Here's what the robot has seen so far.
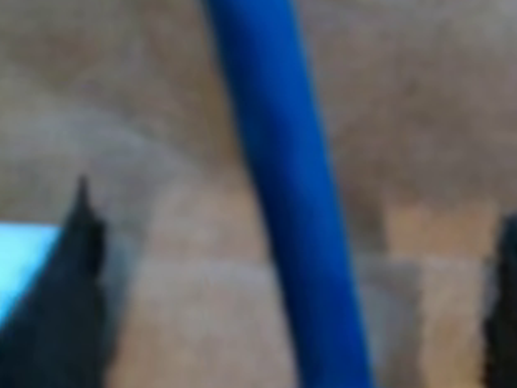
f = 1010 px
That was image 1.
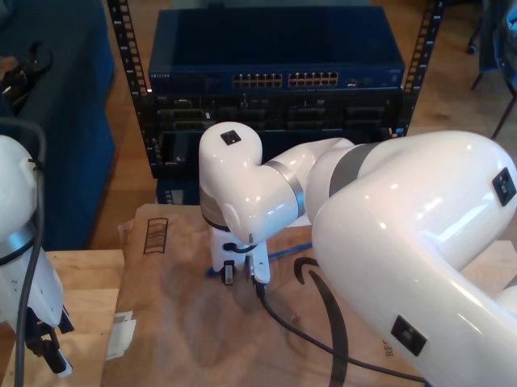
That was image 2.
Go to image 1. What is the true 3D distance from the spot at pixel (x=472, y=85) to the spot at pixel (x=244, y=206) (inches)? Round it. 1 inch
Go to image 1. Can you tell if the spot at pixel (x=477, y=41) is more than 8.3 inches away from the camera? No
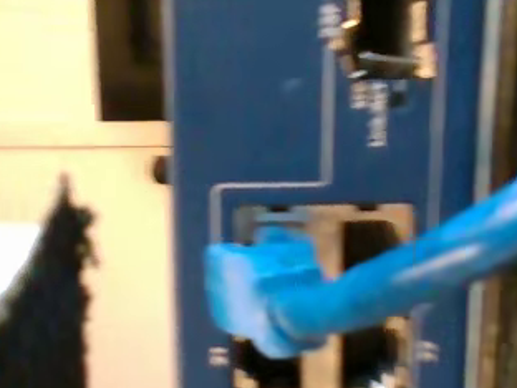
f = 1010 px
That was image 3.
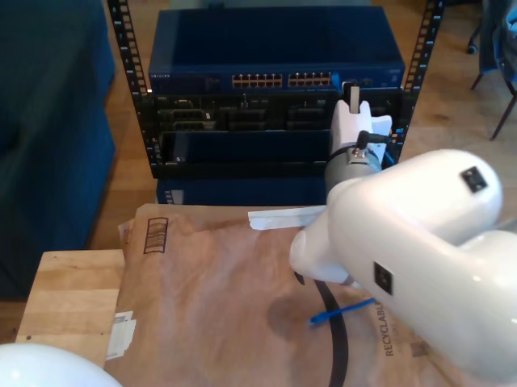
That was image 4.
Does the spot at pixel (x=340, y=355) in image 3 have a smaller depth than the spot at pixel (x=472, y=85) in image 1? No
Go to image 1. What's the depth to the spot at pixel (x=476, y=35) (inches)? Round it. 4 inches
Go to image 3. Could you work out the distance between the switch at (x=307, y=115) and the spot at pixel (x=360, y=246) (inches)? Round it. 1 inch
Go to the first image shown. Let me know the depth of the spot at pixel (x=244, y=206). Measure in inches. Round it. 4 inches
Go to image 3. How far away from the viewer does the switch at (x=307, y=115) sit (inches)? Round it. 6 inches
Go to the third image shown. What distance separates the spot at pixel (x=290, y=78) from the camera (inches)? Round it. 6 inches
